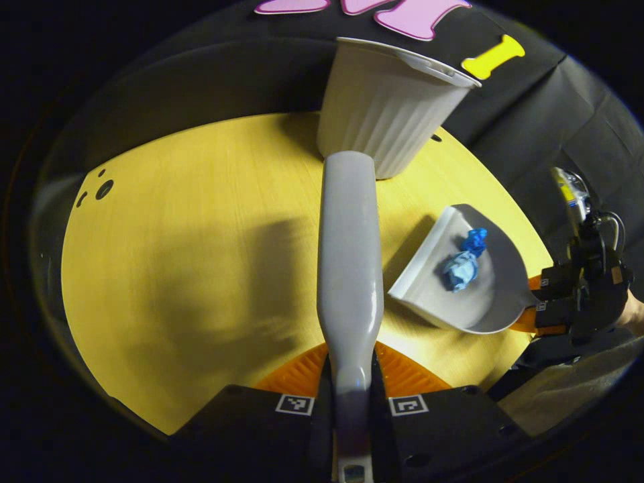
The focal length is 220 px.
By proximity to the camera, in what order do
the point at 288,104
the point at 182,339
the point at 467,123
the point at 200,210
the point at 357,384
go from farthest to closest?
the point at 467,123 → the point at 288,104 → the point at 200,210 → the point at 182,339 → the point at 357,384

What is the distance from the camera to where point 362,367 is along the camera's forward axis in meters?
0.093

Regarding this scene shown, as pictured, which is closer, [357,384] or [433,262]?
[357,384]

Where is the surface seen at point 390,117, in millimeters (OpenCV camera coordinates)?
(83, -187, 228)

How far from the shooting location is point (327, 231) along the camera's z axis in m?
0.125

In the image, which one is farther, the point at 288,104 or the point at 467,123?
the point at 467,123

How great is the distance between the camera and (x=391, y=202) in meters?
0.334

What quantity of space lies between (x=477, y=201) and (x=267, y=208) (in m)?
0.457

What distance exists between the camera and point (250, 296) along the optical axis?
24.0 cm

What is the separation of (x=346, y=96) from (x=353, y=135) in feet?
0.233

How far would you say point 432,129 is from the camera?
249 mm

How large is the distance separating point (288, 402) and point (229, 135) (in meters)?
0.443

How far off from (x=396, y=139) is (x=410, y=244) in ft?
0.595

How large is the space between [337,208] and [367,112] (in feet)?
0.683

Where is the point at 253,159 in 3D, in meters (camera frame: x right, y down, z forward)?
(-0.119, -0.155, 0.327)

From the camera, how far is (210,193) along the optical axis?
0.944ft

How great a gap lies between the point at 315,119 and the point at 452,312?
513 millimetres

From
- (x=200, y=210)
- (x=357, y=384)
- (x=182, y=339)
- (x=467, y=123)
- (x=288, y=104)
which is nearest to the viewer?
(x=357, y=384)

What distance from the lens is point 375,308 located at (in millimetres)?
106

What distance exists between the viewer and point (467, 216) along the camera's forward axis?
310 millimetres

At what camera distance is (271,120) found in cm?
38.5

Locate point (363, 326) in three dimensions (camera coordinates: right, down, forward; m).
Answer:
(0.020, 0.050, 0.102)

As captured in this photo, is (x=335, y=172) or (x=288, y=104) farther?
(x=288, y=104)
